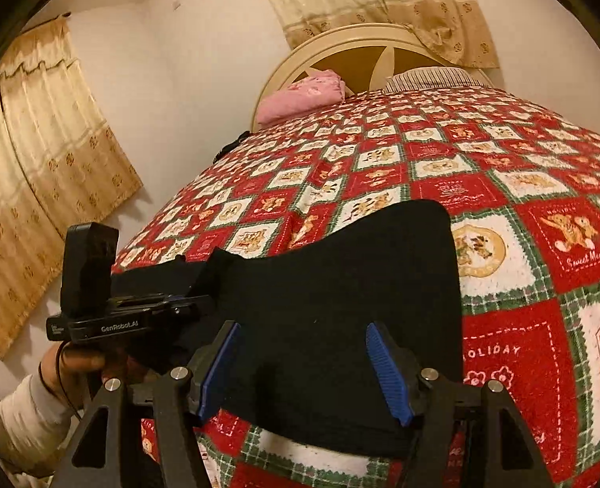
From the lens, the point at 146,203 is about 162 cm away.
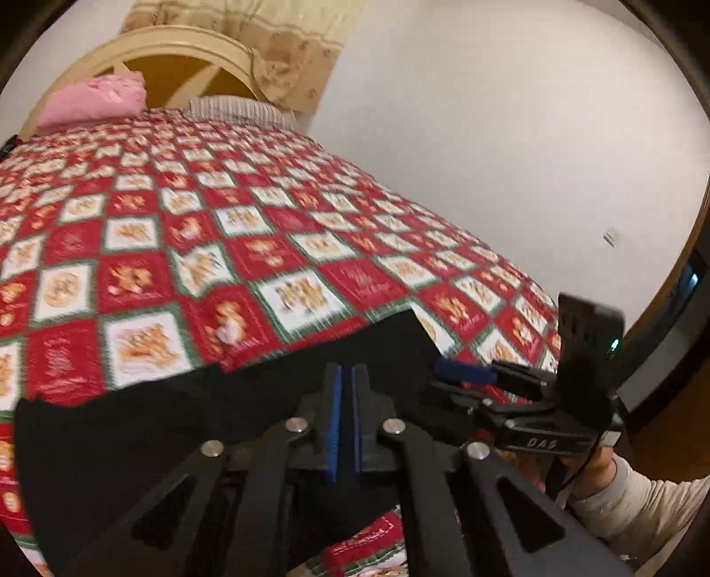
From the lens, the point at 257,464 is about 6 cm away.
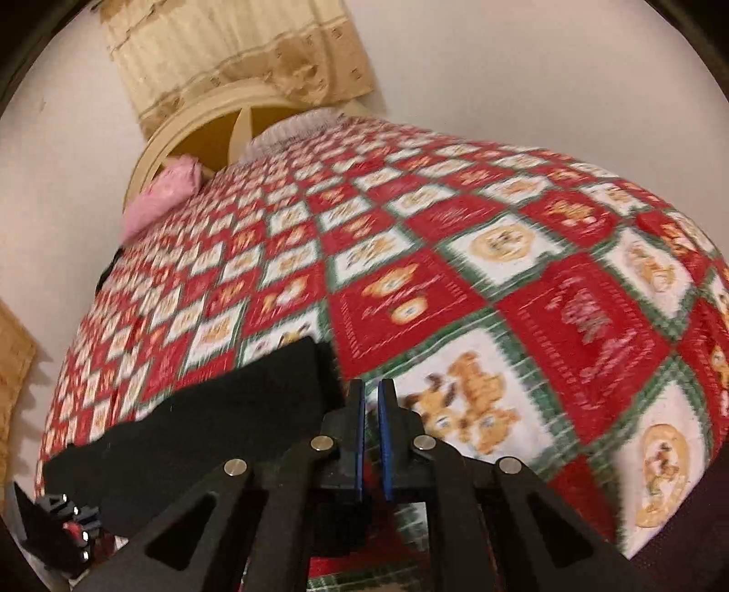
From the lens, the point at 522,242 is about 19 cm away.
